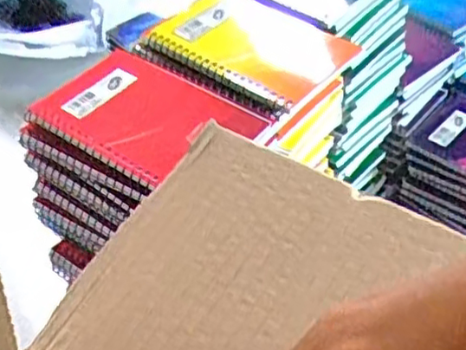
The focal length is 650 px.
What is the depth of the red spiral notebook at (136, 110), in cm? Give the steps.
Edge pixels: (26, 111), (268, 123)
Physical size: about 14.9 cm
Size in the image = sqrt((268 - 26)^2 + (123 - 111)^2) = 242 px
Distance = focal length * physical size / size in the image = 650 * 14.9 / 242 = 40.0 cm
